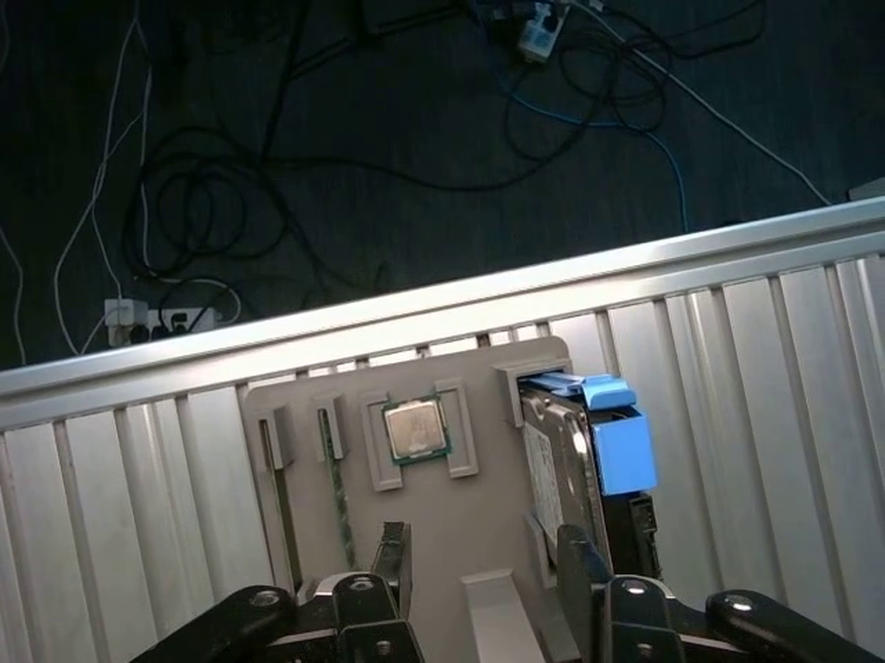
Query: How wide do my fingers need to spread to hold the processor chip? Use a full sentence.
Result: To grasp the processor chip, the gripper must open about 35 millimeters.
